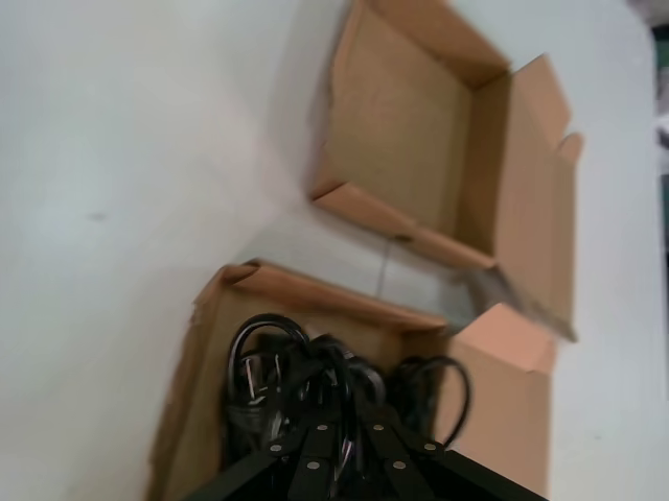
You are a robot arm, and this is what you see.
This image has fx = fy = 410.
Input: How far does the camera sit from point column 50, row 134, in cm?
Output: Estimated at 26.2 centimeters.
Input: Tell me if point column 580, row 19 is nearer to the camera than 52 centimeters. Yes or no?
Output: no
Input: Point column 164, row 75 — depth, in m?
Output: Its depth is about 0.306 meters.
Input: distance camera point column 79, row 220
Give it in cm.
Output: Close to 26.4 centimeters.
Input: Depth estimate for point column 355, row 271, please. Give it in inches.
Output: Estimated at 14.5 inches.
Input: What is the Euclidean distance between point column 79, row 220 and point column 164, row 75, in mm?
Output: About 126 millimeters apart.
